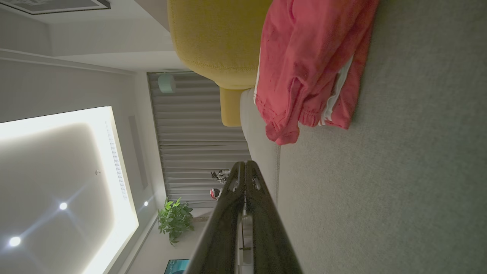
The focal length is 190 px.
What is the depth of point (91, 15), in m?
1.47
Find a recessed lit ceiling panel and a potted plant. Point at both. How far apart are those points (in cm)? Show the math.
Recessed lit ceiling panel: pixel (64, 163), depth ≈ 202.7 cm
Potted plant: pixel (175, 219), depth ≈ 357.1 cm
Difference in the image plane ≈ 134.0 cm
Depth difference = 357.1 − 202.7 = 154.4 cm
Straight-line distance = √(difference in the image plane² + depth difference²) = √(134.0² + 154.4²) = 204.4 cm
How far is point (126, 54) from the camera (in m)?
1.77
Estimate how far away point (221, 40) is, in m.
0.50
